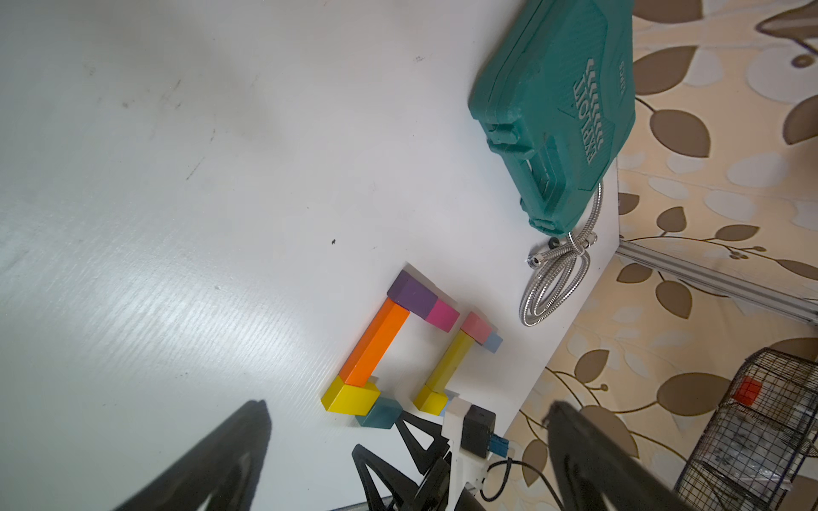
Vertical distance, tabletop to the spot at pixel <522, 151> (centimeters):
5
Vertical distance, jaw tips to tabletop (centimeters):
15
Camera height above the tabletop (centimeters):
20
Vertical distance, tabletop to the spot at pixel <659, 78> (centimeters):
4
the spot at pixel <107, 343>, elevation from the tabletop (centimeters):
0
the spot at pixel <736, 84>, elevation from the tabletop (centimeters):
12
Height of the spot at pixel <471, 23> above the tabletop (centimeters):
0
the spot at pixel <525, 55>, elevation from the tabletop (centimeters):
4
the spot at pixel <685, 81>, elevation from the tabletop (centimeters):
7
